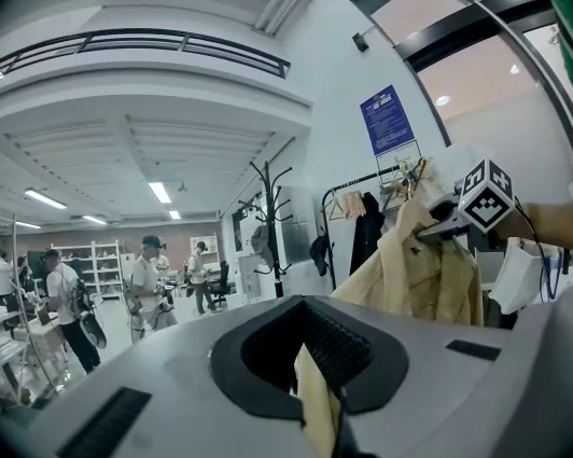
For the coat rack at (271, 224) and the spot at pixel (284, 164), which is farther from the camera?
spot at pixel (284, 164)
